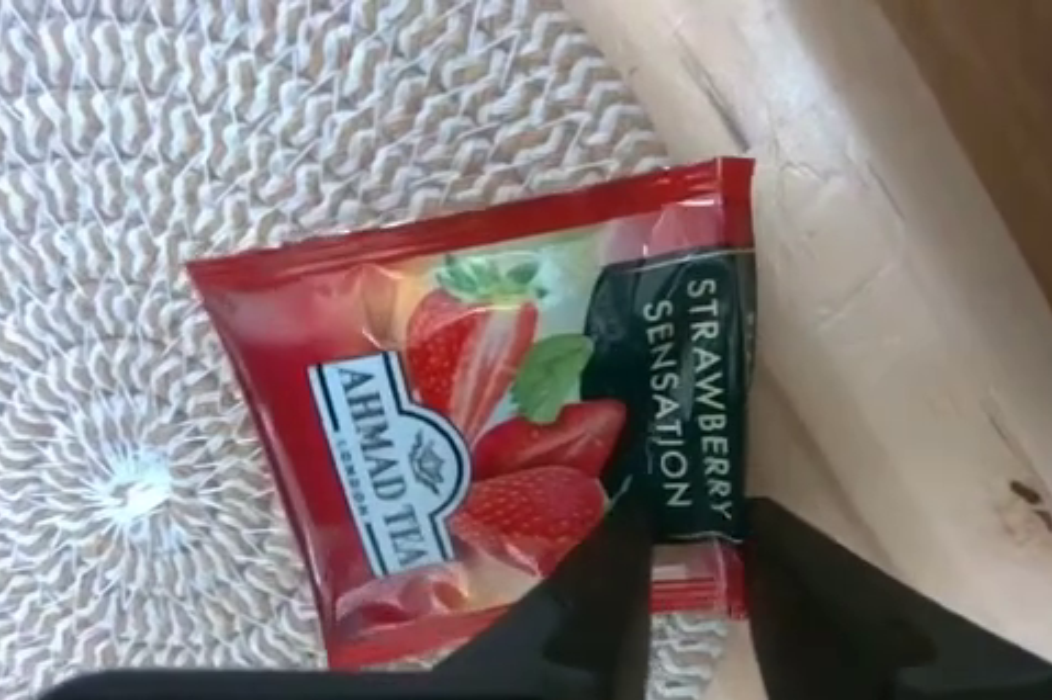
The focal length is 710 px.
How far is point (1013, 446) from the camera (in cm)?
10.8
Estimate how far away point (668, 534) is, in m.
0.099
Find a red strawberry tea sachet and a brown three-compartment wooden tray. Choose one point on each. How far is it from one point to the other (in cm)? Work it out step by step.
Red strawberry tea sachet: at (490, 358), depth ~ 9.5 cm
Brown three-compartment wooden tray: at (941, 446), depth ~ 10.9 cm
Gap in the image plane ~ 6.7 cm
Depth gap = 10.9 - 9.5 = 1.4 cm
Distance = sqrt(gap in the image plane**2 + depth gap**2) = sqrt(6.7**2 + 1.4**2) = 6.8 cm
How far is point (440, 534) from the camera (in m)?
0.101
